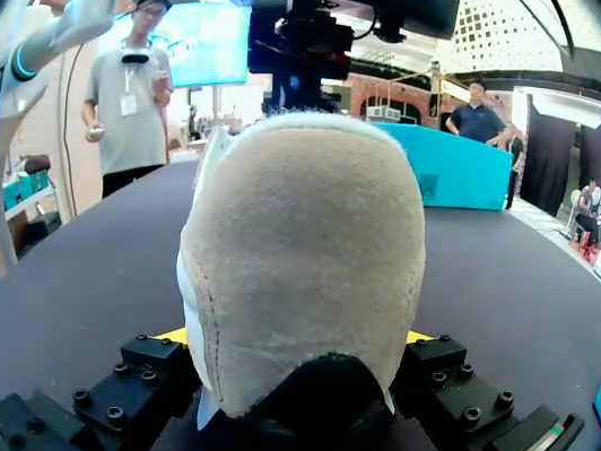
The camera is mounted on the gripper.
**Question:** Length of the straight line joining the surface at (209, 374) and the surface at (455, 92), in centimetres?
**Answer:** 646.0 cm.

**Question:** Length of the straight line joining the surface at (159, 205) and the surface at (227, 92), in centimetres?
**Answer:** 501.4 cm.

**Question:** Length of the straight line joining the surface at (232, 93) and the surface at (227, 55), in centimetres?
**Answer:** 381.3 cm.

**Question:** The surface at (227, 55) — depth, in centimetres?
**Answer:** 116.4 cm.

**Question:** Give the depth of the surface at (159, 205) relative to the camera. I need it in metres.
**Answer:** 0.365 m.

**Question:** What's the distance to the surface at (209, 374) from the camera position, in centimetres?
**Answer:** 5.5 cm.

